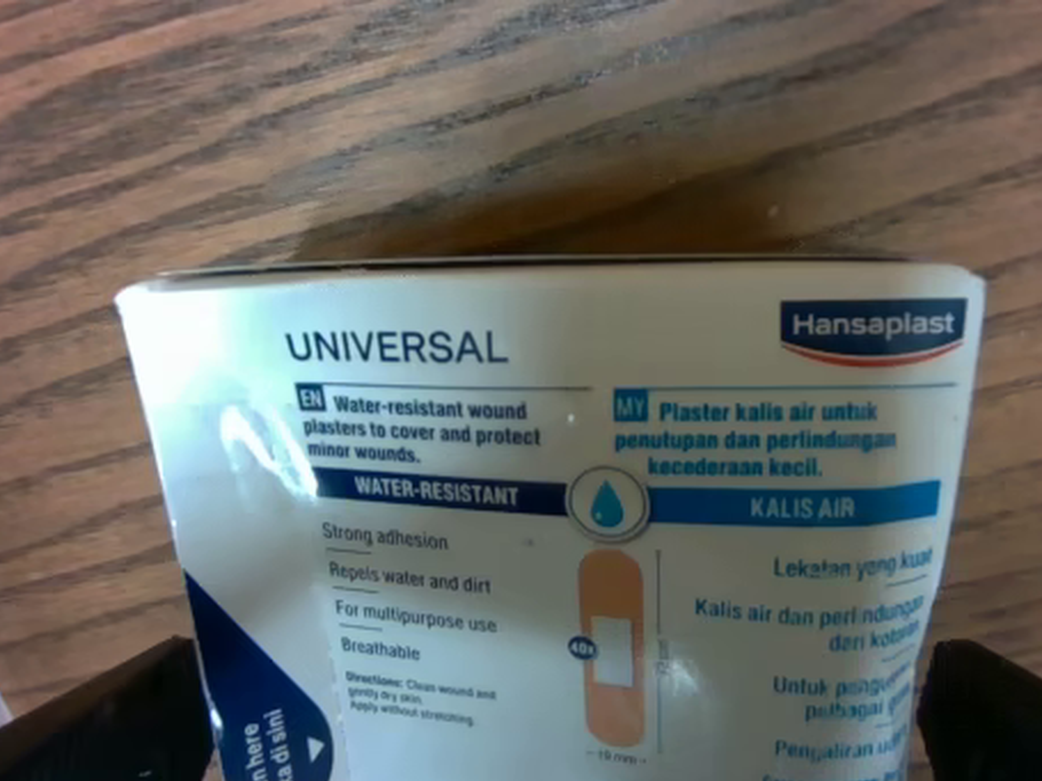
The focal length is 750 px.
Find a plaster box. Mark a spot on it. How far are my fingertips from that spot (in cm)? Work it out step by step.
Where the fingertips would meet: pixel (557, 682), depth ~ 9.5 cm
Plaster box: pixel (566, 527), depth ~ 7.2 cm
Ahead = object depth - fingertip depth = 7.2 - 9.5 = -2.3 cm
Right of the fingertips ~ 0.1 cm
Down from the fingertips ~ -2.3 cm
Distance = sqrt(ahead**2 + right**2 + down**2) = sqrt((-2.3)**2 + 0.1**2 + (-2.3)**2) = 3.3 cm
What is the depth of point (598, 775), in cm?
8.1
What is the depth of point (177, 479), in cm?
7.6
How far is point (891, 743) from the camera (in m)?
0.075
